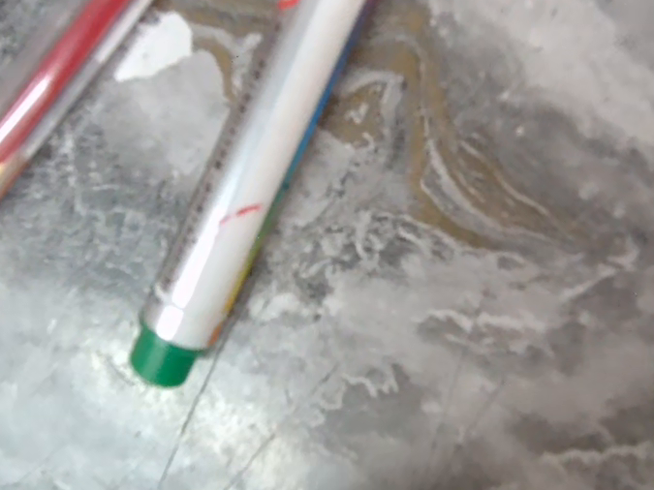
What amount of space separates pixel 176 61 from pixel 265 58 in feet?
0.053

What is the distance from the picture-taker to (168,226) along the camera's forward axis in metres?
0.098

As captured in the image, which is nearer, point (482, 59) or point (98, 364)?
point (482, 59)

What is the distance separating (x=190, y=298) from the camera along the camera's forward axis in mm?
90

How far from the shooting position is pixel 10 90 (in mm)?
99

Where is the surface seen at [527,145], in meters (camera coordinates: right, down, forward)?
(0.026, -0.012, 0.083)

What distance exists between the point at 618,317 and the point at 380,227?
3.4cm

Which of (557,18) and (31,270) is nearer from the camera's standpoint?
(557,18)

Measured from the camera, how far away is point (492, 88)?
0.273 feet

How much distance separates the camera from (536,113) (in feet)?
0.270

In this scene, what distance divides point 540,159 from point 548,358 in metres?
0.025

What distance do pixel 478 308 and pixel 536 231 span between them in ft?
0.041

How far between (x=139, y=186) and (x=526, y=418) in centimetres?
6.4

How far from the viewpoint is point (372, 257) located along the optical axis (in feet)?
0.297

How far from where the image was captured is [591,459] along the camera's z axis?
0.286ft

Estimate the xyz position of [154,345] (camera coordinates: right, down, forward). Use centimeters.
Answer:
(-2.3, 1.3, 9.2)

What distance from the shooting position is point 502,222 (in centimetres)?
8.5

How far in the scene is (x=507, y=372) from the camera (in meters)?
0.088

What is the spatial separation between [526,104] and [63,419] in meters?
0.084

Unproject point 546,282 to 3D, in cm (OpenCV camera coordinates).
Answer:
(3.0, 0.5, 8.5)

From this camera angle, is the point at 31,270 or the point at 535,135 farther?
the point at 31,270
